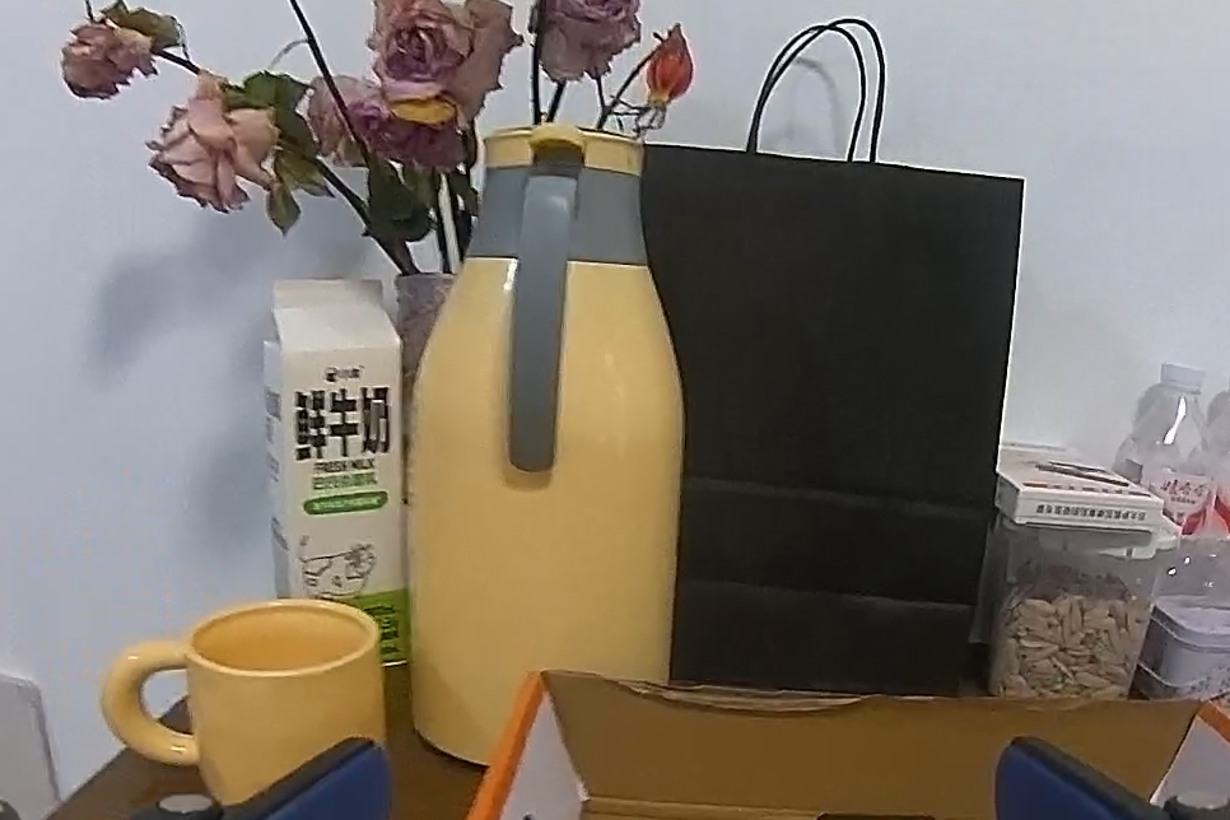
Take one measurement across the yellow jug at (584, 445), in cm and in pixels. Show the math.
Physical span ≈ 13.0 cm
Edges: (412, 440), (680, 449)
Span in the image = √((680 − 412)² + (449 − 440)²) = 268 px
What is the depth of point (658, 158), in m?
0.549
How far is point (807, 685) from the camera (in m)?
0.592
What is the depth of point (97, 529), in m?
0.728
